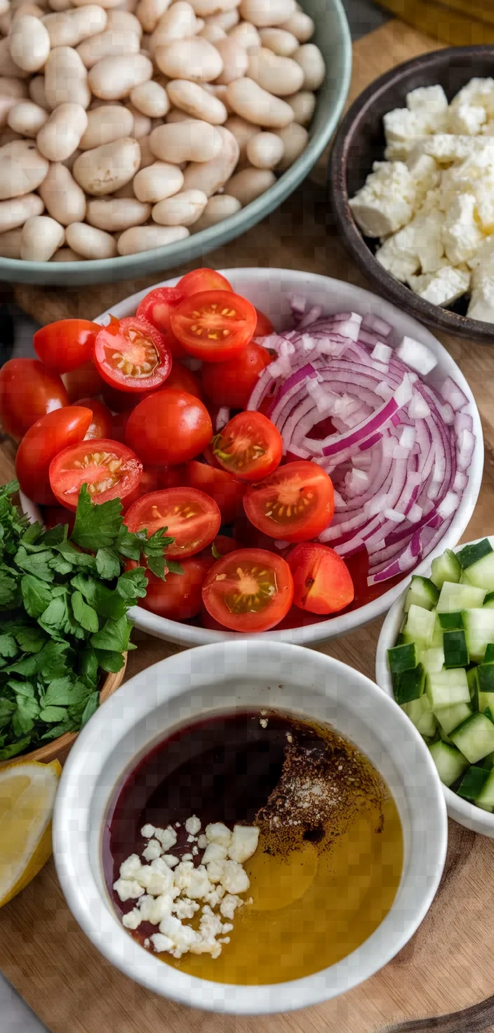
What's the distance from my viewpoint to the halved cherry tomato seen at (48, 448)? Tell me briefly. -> It's roughly 37.4 centimetres from the lens.
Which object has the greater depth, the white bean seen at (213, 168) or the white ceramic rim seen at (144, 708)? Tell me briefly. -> Farther: the white bean
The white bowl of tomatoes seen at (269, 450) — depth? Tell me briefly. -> 37.4 centimetres, roughly.
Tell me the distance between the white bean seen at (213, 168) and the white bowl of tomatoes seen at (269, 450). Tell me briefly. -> Roughly 10.9 centimetres.
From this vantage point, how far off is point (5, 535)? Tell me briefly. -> Its depth is about 34.8 centimetres.
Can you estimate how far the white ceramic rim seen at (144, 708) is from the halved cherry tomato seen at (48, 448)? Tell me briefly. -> Around 8.9 centimetres.
